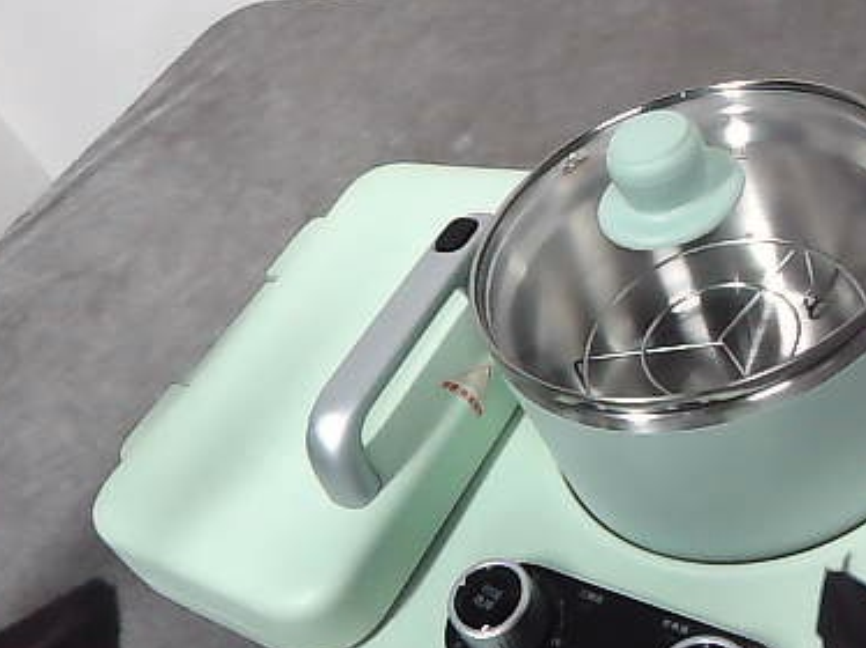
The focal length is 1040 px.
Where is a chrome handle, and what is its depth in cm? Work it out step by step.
Location: (348, 477)
Edge pixels: (327, 494), (429, 248)
Span in the image = √((429 - 327)² + (494 - 248)²) = 266 px
True span ≈ 11.1 cm
Distance = focal length × true span / span in the image = 1040 × 11.1 / 266 = 43.4 cm
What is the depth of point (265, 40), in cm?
98.3
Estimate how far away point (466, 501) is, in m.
0.436
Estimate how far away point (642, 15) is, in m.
0.745
